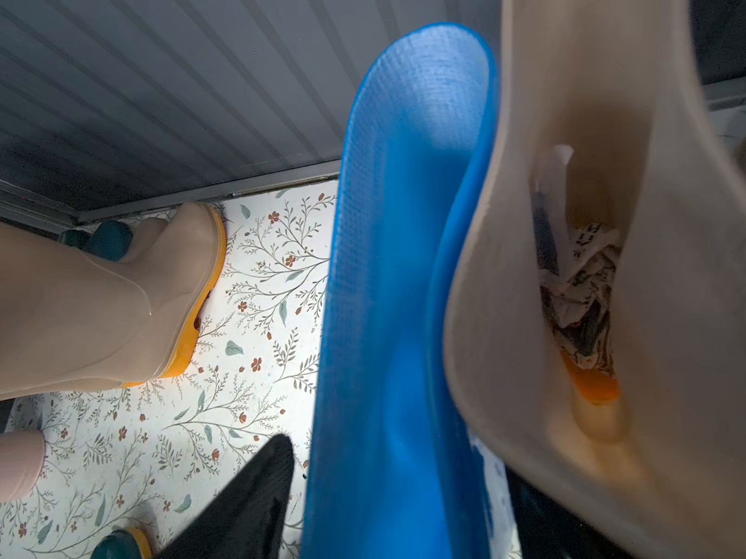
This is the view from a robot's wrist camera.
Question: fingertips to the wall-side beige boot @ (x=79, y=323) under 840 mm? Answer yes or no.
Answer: yes

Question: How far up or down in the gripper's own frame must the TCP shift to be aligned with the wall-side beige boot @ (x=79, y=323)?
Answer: down by 97 mm

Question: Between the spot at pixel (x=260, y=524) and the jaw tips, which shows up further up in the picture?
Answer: the jaw tips

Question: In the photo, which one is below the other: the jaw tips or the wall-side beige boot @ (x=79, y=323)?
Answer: the jaw tips

